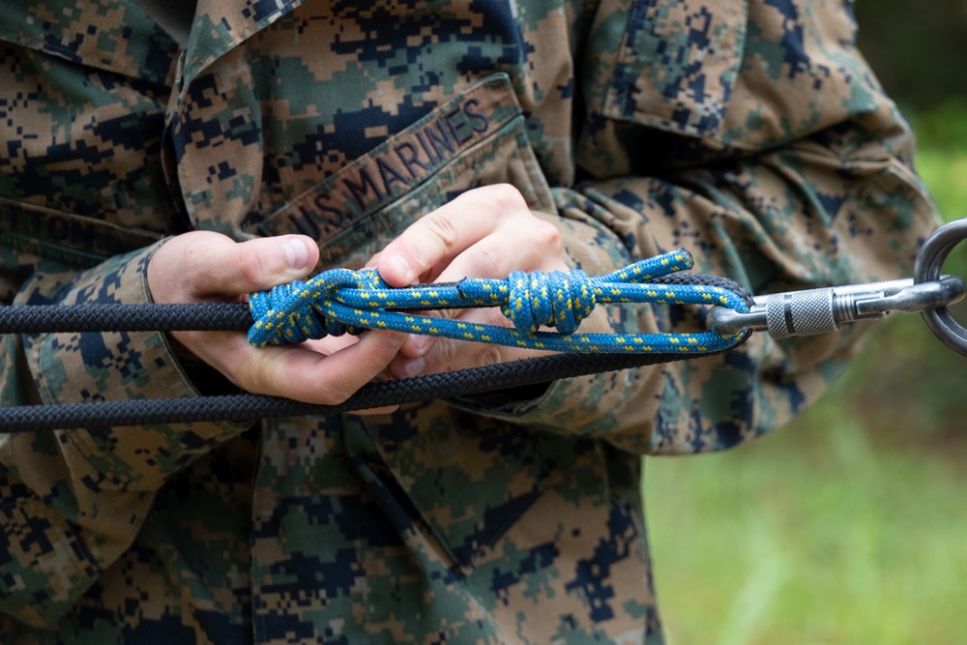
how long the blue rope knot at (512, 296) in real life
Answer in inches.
Roughly 7.9 inches
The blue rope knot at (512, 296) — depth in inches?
Roughly 23.6 inches
